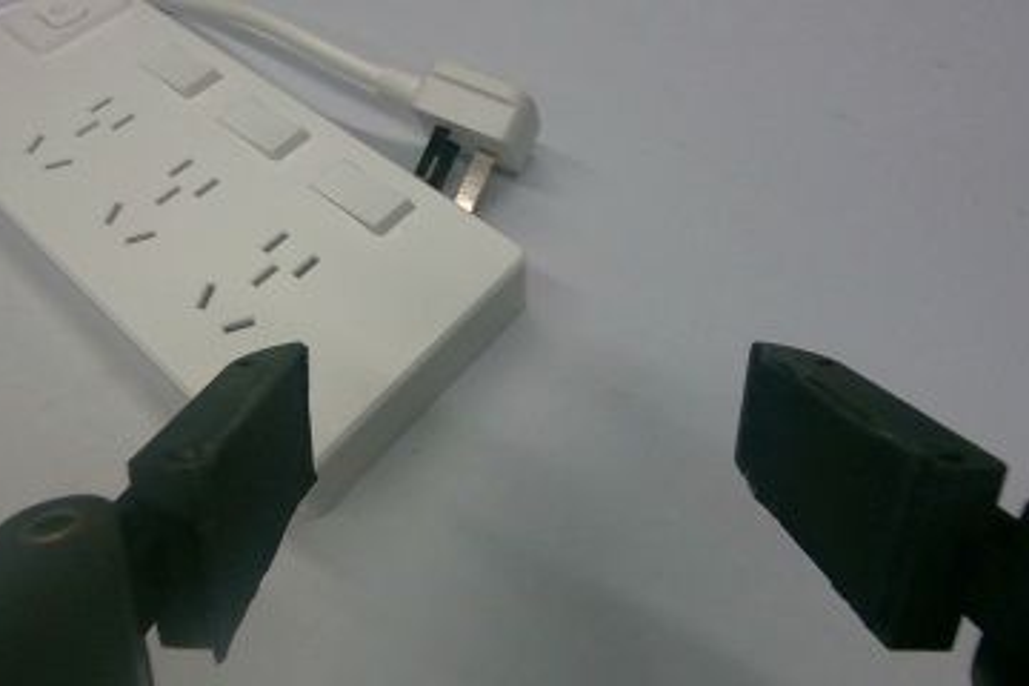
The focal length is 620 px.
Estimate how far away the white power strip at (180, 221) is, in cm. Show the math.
True size ≈ 8.4 cm
Opposite edges: (98, 304), (298, 104)
Size in the image = √((298 - 98)² + (304 - 104)²) = 283 px
Distance = focal length × true size / size in the image = 620 × 8.4 / 283 = 18.4 cm
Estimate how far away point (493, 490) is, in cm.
16.0
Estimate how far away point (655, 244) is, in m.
0.197
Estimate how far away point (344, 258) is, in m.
0.165
